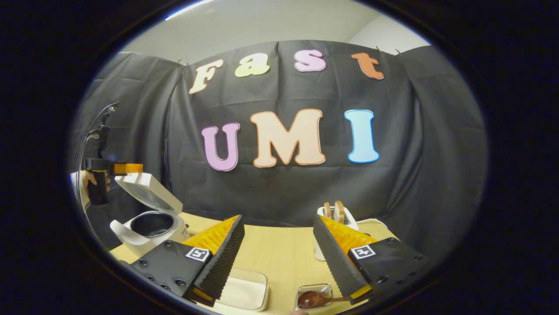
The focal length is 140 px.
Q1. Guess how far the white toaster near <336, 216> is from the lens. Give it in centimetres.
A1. Somewhere near 43.9 centimetres.

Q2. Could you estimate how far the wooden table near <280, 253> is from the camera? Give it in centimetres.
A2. It's 43.6 centimetres away.

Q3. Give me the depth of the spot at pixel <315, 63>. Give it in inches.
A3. Close to 27.3 inches.

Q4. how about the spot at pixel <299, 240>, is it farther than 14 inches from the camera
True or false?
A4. True

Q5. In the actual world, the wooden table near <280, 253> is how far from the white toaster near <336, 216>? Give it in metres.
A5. 0.273 metres

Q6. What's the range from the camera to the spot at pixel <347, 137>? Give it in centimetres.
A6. 65.9 centimetres or so.

